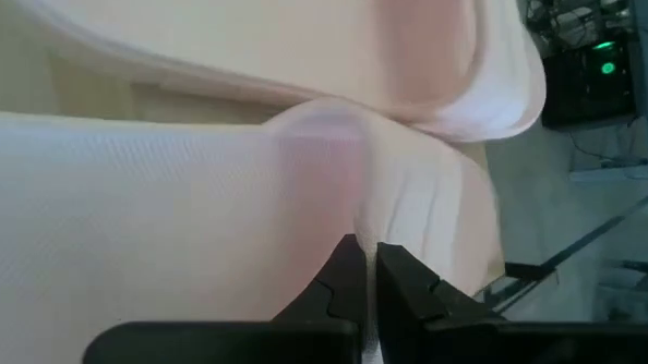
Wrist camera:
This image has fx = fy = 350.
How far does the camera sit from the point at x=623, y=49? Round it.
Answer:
199cm
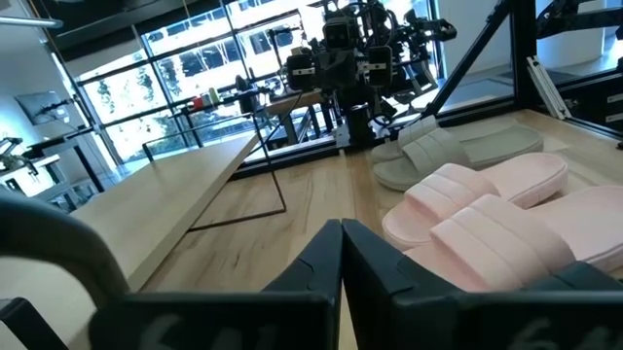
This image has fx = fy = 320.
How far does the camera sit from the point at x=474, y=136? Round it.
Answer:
56cm
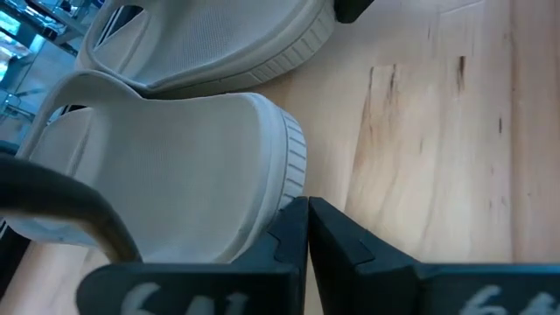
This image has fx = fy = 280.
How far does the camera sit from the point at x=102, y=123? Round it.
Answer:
17cm
